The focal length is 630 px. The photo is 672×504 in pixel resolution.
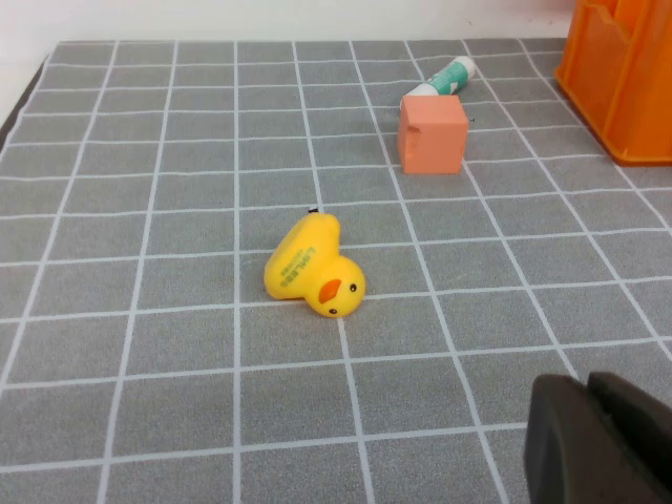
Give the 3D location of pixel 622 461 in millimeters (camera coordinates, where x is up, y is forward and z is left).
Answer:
(-26, 81, -37)

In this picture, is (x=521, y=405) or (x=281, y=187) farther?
(x=281, y=187)

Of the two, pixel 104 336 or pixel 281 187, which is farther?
pixel 281 187

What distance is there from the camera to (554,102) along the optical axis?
48.2 cm

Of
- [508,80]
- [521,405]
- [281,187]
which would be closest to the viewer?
[521,405]

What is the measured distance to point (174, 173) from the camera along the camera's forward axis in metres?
0.394

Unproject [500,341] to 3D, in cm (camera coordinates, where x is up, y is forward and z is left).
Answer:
(-3.7, 29.2, -7.7)

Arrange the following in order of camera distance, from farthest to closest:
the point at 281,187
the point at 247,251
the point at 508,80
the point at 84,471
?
1. the point at 508,80
2. the point at 281,187
3. the point at 247,251
4. the point at 84,471

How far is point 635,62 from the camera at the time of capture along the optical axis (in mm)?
386

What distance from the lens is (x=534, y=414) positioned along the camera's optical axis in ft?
0.361

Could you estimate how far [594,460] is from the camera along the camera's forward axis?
0.267 feet

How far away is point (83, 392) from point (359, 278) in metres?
0.127

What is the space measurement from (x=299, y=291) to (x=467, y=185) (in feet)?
0.512

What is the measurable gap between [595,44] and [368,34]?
0.676 ft

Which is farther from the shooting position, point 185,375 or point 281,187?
point 281,187

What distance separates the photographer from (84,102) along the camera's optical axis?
0.463 meters

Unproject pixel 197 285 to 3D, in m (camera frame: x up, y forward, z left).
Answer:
(-0.012, 0.316, 0.067)

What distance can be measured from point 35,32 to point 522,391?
1.626 ft

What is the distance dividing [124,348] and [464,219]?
19.6 cm

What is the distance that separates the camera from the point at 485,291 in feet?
1.042

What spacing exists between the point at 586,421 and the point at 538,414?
0.67 inches

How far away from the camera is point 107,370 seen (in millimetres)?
274

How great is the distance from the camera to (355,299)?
0.950ft
